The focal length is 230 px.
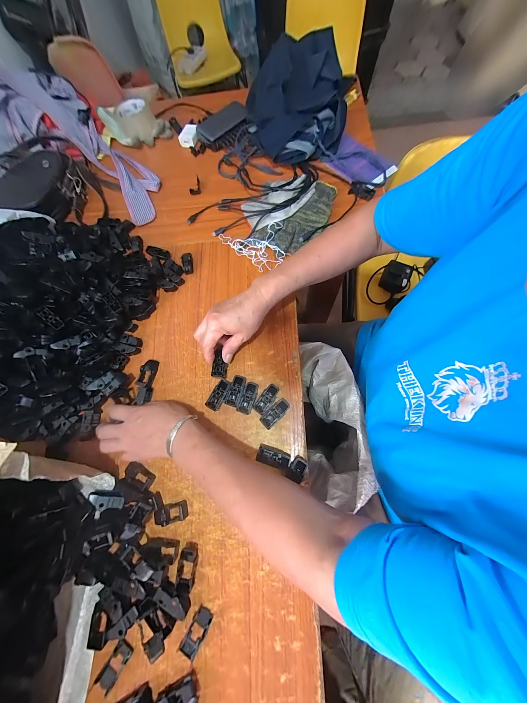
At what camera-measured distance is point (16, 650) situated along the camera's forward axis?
11.71 inches

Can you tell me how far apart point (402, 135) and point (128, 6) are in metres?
1.770

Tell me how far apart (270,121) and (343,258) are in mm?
393

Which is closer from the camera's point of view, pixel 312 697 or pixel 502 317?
pixel 502 317

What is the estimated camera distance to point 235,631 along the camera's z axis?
0.306 meters

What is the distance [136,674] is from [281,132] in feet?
3.022

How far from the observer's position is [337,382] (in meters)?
0.446

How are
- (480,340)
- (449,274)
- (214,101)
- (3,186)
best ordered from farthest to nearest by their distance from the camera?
(214,101) → (3,186) → (449,274) → (480,340)

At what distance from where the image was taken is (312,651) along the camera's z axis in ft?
0.958

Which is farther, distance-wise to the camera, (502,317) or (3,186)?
(3,186)

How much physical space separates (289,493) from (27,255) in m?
0.576

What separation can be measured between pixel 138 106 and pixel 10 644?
1.035m

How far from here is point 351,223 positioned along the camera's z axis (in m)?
0.343

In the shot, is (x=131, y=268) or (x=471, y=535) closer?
(x=471, y=535)

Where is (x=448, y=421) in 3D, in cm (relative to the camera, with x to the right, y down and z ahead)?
(18.0, 6.9, 22.7)

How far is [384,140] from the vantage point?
1.362 metres

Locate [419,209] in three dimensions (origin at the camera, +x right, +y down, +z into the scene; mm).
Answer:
(173, -157, 257)

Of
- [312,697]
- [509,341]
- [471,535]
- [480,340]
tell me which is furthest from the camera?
[312,697]

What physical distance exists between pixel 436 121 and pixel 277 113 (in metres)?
1.645

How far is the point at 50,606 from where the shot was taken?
31.7cm

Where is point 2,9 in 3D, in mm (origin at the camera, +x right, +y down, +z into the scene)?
(-898, -1174, 798)

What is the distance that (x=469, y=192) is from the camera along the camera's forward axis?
0.694 feet

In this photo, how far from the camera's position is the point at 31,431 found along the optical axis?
40.2 centimetres
